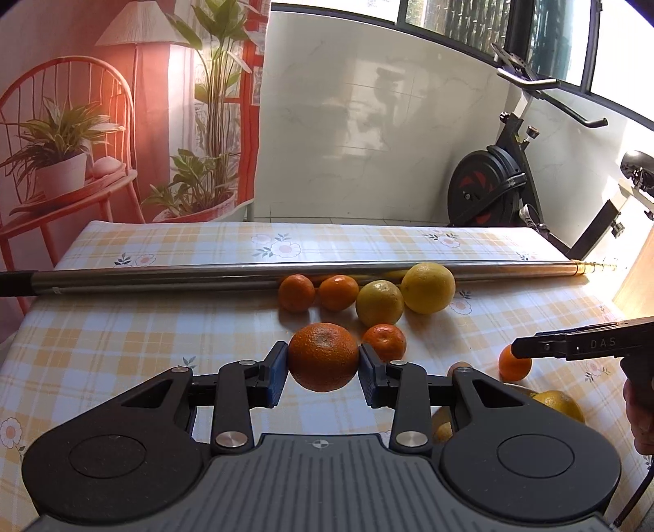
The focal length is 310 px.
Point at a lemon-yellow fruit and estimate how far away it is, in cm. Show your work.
Pixel: (428, 287)
Opposite edges: (427, 262), (427, 314)
Size in the image = 314 − 262 = 52 px
Real size ≈ 5.3 cm
Depth = focal length × real size ÷ size in the image = 310 × 5.3 ÷ 52 = 31.6 cm
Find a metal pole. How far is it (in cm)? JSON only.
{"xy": [221, 276], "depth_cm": 29.9}
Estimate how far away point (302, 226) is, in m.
0.462
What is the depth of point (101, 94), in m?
0.486
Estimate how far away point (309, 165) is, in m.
1.352
